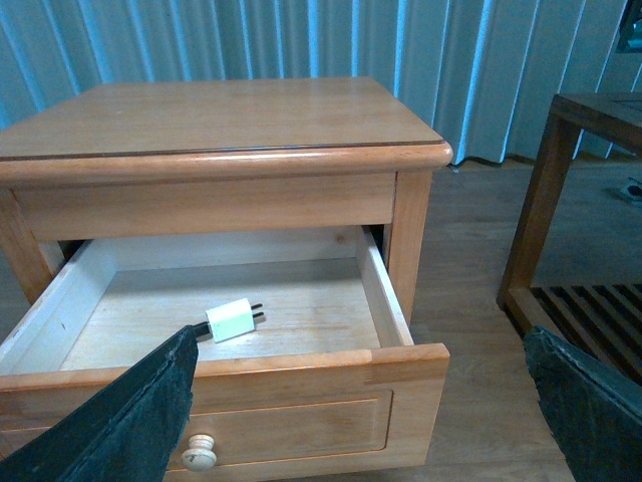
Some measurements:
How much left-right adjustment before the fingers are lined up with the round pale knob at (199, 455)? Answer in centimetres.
9.8 centimetres left
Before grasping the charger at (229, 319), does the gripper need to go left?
Yes
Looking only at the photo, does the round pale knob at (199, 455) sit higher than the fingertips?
No
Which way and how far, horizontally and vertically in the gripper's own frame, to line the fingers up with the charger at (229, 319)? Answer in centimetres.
11.0 centimetres left, then 21.9 centimetres down
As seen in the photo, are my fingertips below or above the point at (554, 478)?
Above
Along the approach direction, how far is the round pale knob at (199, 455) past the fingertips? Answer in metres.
0.097 metres
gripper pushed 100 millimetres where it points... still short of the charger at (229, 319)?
Yes
